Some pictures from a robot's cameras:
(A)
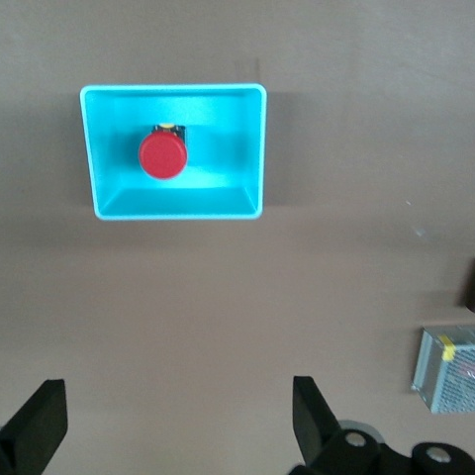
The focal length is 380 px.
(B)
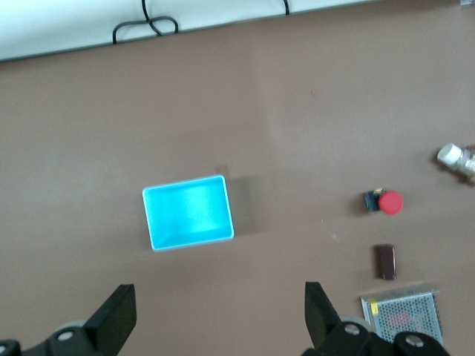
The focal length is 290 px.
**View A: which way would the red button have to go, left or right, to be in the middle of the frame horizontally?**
right

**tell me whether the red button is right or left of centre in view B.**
right

